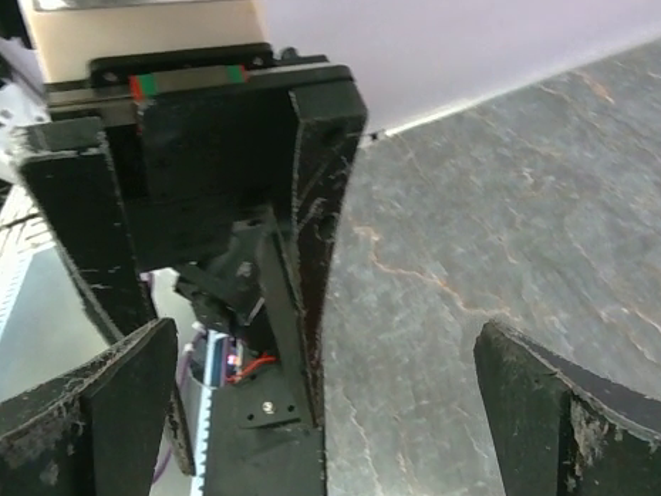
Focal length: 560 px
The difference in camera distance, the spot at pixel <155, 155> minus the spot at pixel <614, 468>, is 3.1 inches.
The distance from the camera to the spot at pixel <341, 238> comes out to 23.6 inches.
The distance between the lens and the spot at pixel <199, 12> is 5.5 inches.
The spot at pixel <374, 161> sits 25.7 inches from the camera.
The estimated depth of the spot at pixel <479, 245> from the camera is 20.5 inches.
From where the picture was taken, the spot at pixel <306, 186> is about 6.5 inches away.
